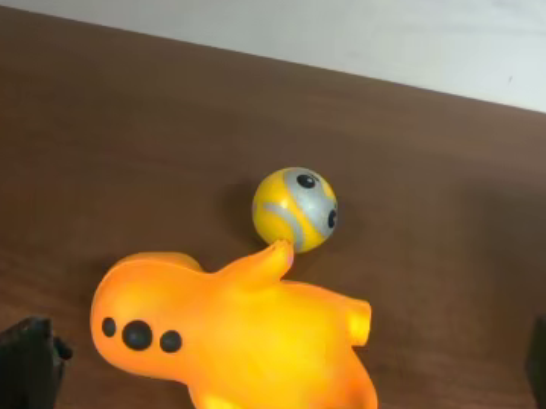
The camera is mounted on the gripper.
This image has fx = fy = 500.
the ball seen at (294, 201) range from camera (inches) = 12.1
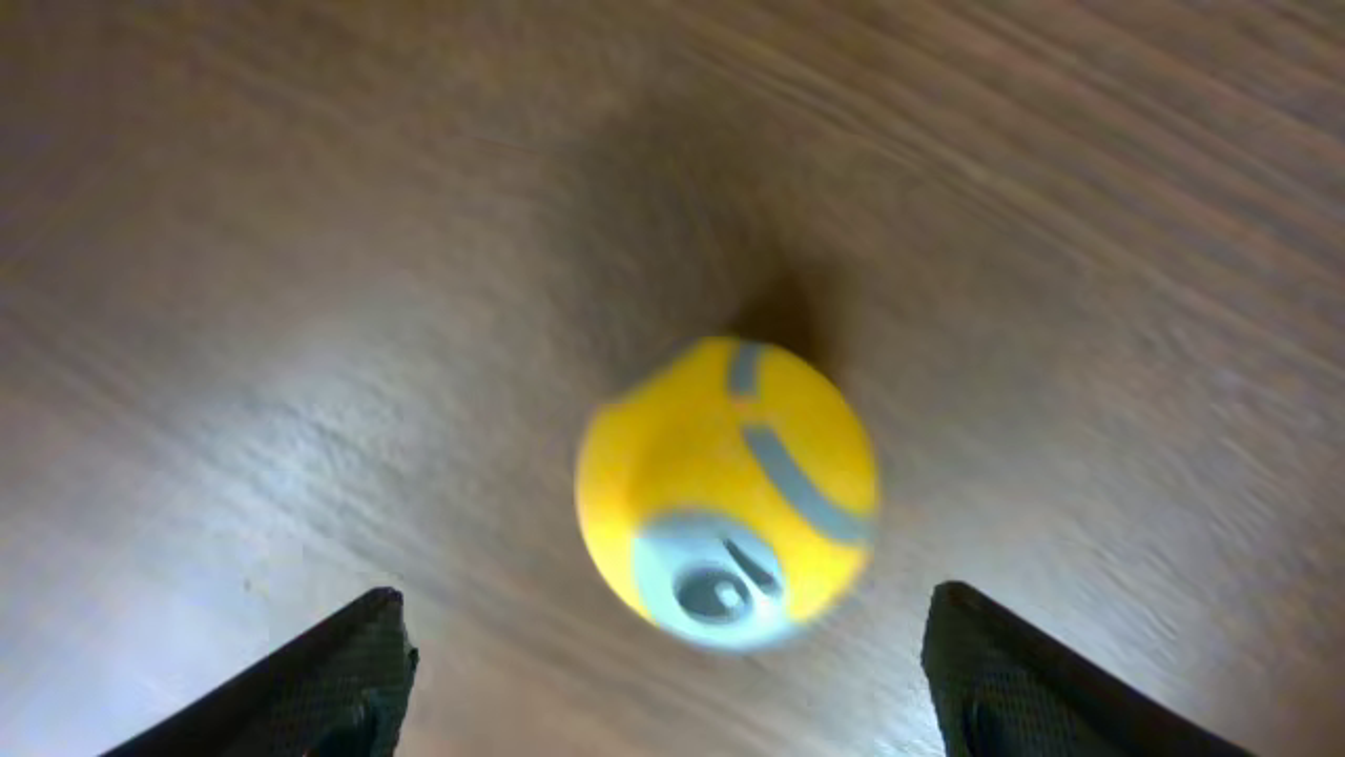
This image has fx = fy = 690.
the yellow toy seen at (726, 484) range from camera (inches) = 4.4
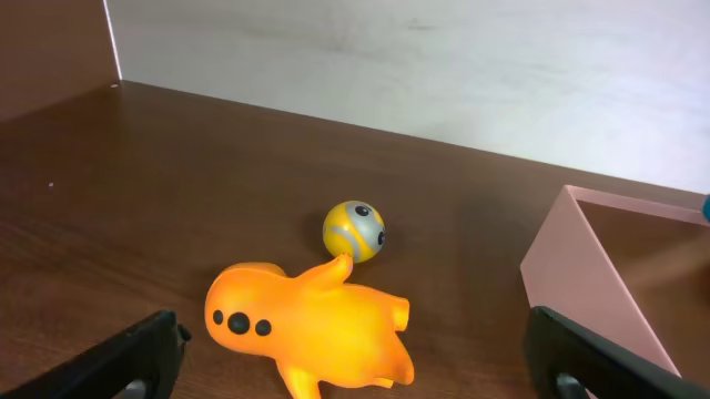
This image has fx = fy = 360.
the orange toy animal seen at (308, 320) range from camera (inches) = 8.4
